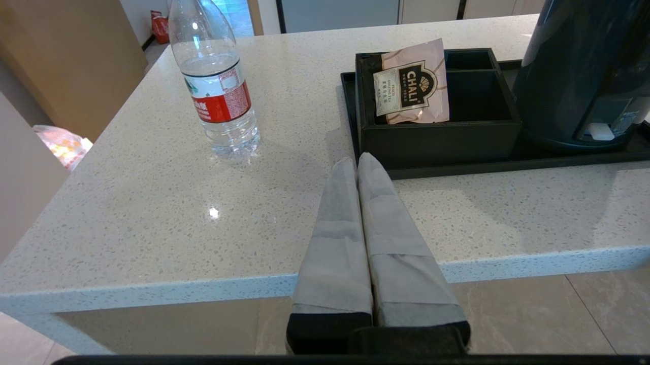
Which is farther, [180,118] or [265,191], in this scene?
[180,118]

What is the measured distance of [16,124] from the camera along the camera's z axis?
1324 millimetres

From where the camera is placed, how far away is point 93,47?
2.00 meters

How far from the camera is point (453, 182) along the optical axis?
1.197ft

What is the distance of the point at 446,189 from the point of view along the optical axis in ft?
1.18

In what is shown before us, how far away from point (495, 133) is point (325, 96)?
26.3cm

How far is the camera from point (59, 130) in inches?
63.84

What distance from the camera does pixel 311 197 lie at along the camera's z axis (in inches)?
14.29

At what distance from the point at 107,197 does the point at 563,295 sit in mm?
1445

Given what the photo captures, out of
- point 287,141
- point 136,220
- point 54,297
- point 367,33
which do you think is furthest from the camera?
point 367,33

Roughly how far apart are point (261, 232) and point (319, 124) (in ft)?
0.63

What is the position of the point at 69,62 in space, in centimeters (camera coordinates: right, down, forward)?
(-136.8, -69.1, 176.0)

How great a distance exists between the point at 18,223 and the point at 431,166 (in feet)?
5.38

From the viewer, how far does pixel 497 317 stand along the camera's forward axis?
115.9cm

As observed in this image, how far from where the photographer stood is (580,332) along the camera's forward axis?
1111 millimetres

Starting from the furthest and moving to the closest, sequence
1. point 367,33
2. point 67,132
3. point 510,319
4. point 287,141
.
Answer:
point 67,132
point 510,319
point 367,33
point 287,141

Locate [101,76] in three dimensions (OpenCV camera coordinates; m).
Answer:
(-1.370, -0.700, 2.017)

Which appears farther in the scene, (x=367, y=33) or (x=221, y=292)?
(x=367, y=33)

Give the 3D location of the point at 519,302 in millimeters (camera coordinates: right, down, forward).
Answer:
(707, 406, 1193)

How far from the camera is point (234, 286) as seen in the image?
1.013 ft

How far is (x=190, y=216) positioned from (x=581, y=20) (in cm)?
42.3

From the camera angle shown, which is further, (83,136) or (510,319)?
(83,136)

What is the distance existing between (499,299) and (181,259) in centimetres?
122.2
